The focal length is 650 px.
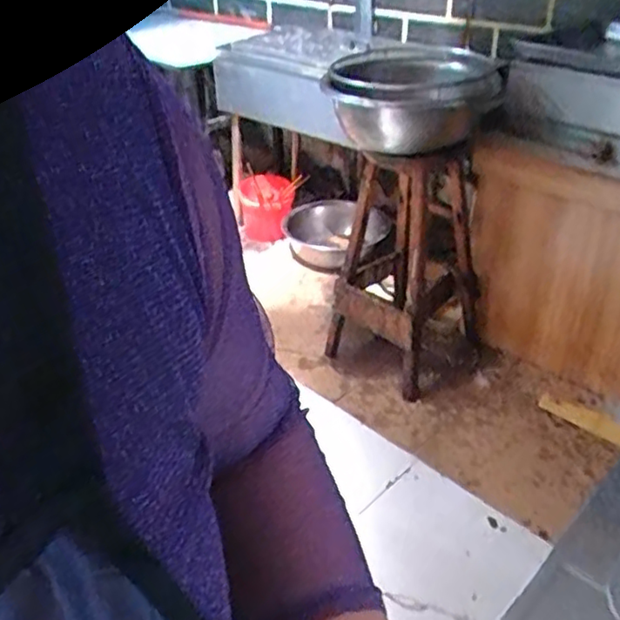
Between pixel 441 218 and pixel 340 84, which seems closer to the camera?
pixel 340 84

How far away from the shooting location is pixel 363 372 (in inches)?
74.59

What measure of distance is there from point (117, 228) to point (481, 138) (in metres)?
1.855

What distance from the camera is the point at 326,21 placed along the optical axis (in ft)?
7.795

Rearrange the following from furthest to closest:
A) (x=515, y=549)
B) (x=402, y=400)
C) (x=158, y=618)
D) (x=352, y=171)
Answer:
(x=352, y=171), (x=402, y=400), (x=515, y=549), (x=158, y=618)

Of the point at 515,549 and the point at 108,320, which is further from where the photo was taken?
the point at 515,549

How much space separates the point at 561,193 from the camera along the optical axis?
1.588m

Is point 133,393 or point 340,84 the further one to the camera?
point 340,84

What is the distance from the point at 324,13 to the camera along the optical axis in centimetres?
237.8

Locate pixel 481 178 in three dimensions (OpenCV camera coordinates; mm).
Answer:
(511, -389, 1919)

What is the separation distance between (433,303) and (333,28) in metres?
1.091

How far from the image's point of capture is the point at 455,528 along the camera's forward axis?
156.0 cm

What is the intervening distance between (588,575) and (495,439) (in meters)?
1.013

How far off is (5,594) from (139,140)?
5.64 inches

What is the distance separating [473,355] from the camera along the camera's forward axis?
198.7 centimetres

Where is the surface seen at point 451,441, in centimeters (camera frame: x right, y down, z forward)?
(39.2, 36.3, 179.0)

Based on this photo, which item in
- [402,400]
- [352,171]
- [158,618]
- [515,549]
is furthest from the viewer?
[352,171]

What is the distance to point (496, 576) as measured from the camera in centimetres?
142.9

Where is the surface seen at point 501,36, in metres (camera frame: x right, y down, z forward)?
(0.540, -0.774, 1.827)

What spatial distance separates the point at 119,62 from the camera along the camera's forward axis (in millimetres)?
219

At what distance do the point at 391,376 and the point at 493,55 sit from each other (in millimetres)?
967

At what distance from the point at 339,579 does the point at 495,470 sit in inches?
54.31

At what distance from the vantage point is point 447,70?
5.271ft
